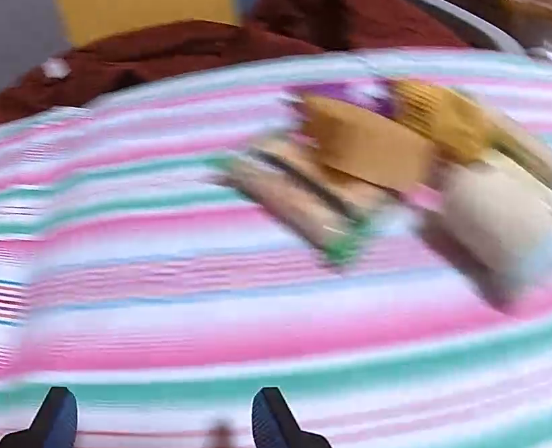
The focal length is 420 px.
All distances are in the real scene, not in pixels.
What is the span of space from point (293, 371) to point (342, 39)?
705 millimetres

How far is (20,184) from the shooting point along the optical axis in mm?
301

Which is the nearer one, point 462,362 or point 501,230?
point 462,362

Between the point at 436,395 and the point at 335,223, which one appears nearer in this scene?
the point at 436,395

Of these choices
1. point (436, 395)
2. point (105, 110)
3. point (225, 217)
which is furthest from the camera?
point (105, 110)

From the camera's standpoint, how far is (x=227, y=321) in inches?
7.44

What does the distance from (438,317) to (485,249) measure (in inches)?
1.79

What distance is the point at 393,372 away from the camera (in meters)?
0.167

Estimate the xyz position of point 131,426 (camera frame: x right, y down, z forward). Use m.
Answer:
(-0.057, 0.083, 0.147)

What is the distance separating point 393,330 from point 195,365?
92 mm

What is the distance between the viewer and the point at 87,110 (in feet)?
1.295

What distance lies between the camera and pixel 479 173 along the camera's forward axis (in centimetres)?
20.8

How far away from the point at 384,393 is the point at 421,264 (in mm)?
80

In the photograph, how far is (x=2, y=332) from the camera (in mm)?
192

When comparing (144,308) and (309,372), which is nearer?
(309,372)

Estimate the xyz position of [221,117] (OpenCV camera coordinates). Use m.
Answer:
(-0.044, -0.092, 0.347)

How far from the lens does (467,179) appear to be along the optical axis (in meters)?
0.208

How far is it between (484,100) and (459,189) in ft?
0.730

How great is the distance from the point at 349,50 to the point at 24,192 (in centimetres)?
61.6

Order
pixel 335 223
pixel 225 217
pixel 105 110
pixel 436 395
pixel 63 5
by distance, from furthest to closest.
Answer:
pixel 63 5 > pixel 105 110 > pixel 225 217 > pixel 335 223 > pixel 436 395

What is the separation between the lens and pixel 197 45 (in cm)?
82.5

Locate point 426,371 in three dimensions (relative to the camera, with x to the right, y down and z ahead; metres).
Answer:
(0.069, 0.060, 0.166)

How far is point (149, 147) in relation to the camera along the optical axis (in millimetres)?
316
